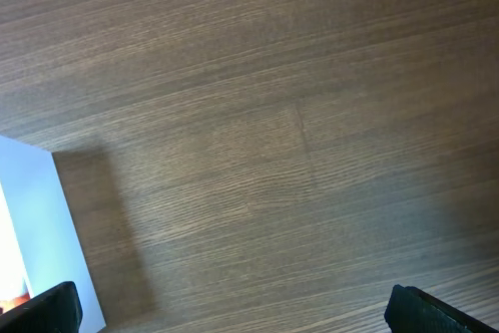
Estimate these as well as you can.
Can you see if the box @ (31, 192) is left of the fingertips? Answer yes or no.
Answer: Yes
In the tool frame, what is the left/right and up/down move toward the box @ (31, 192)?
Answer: Left by 7.4 inches, down by 2.2 inches
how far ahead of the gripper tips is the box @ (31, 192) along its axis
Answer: 7.1 inches
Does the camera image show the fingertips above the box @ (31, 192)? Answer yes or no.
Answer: No
